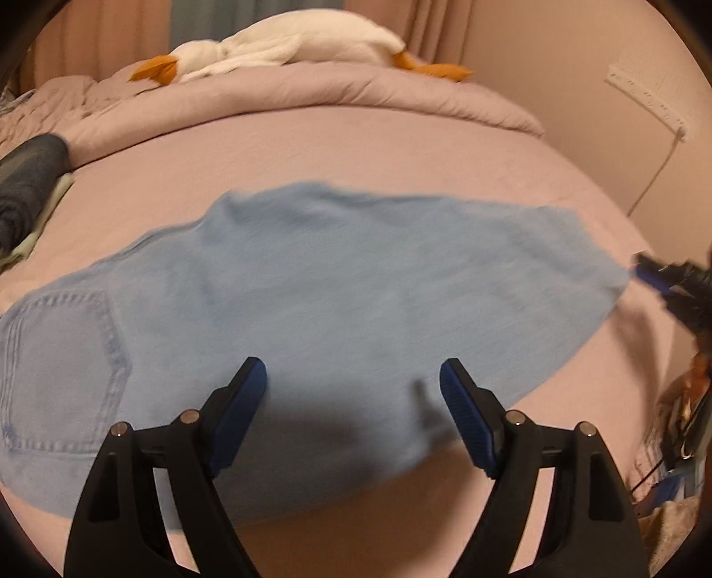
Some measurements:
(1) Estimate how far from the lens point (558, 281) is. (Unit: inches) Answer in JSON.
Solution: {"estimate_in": 8.4}
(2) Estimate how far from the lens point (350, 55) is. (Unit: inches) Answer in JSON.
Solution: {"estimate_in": 18.5}
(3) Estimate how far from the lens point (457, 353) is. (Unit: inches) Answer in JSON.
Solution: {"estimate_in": 6.1}
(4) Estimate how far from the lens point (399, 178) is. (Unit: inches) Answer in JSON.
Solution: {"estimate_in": 10.8}
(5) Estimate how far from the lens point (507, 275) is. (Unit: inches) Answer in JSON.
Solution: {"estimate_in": 8.0}
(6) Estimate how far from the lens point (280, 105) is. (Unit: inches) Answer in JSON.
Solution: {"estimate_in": 14.5}
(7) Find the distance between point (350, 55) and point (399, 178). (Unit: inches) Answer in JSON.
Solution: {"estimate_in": 18.9}
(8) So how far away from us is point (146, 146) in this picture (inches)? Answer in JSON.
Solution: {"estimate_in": 11.1}
